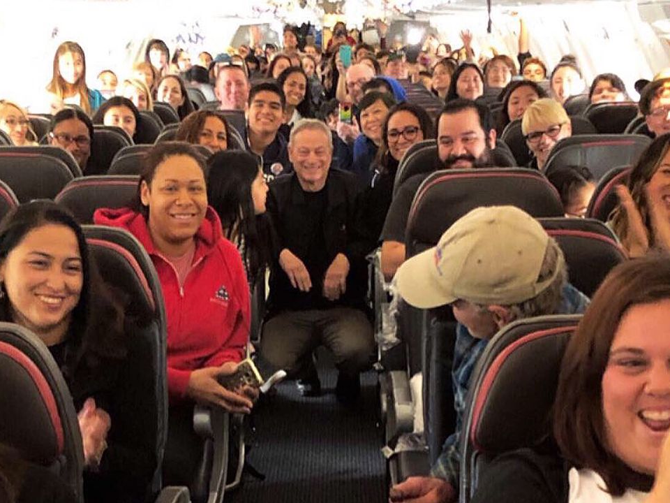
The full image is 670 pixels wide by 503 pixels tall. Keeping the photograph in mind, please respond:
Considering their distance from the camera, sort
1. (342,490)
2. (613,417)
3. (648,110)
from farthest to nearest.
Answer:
(648,110) → (342,490) → (613,417)

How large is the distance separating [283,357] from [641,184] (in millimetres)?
2050

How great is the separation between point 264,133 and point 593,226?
12.6 ft

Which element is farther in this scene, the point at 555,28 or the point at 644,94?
the point at 555,28

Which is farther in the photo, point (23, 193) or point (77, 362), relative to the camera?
point (23, 193)

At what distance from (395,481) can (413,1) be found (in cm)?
1695

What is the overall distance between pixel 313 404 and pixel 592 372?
12.3ft

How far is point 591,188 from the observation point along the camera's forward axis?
458 cm

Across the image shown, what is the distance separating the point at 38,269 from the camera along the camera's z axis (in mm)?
2675

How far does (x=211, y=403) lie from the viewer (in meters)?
3.46

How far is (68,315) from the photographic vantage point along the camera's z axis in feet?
9.01

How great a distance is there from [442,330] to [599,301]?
3.50ft

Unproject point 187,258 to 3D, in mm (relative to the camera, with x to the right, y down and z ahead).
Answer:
(-563, 28, 3734)

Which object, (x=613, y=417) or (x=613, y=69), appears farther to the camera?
(x=613, y=69)

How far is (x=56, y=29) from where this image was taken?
14.1 m

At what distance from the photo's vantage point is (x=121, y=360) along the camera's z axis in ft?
9.44

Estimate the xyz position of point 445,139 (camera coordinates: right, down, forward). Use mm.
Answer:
(546, -553, 4870)

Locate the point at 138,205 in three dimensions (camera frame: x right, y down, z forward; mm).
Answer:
(-761, -177, 3791)

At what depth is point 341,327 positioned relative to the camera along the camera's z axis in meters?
5.15

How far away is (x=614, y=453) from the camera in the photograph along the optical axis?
182 cm

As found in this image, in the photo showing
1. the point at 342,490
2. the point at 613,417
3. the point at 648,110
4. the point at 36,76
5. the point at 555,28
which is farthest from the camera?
the point at 555,28

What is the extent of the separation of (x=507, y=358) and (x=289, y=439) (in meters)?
3.14

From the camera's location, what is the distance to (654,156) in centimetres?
389
